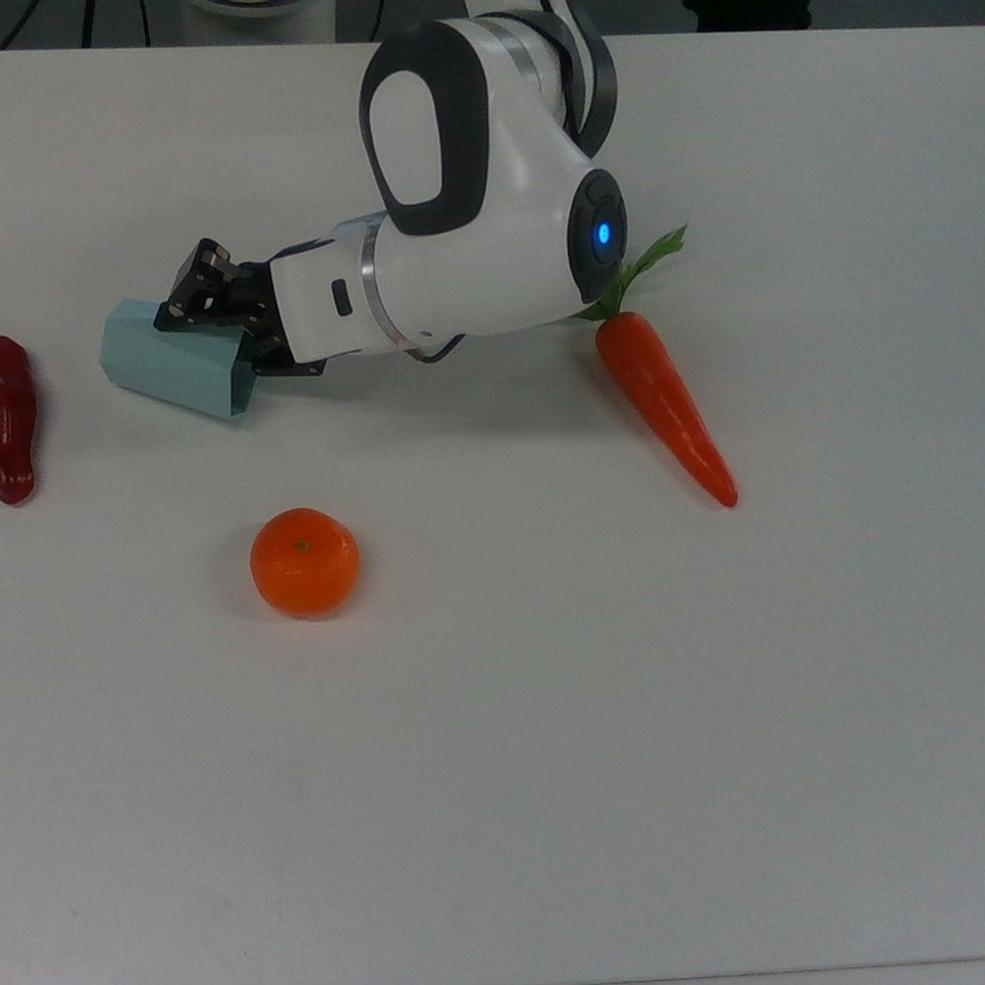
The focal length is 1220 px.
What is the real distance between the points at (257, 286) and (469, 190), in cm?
18.9
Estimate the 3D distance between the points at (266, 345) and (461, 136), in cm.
24.8
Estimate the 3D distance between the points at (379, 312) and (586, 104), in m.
0.174
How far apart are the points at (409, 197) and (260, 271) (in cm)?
15.6
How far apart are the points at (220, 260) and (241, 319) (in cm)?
4.2
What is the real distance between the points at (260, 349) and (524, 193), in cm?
26.7
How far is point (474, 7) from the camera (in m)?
0.765
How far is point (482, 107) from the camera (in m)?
0.654
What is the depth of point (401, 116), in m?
0.667
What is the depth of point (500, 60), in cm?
66.2
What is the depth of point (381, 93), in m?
0.673
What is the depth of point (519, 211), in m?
0.656
